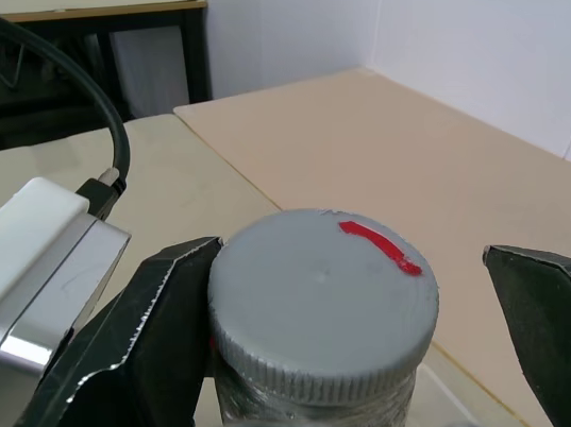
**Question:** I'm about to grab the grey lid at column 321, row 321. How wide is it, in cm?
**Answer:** 4.2

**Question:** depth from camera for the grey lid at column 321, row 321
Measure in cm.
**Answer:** 7.3

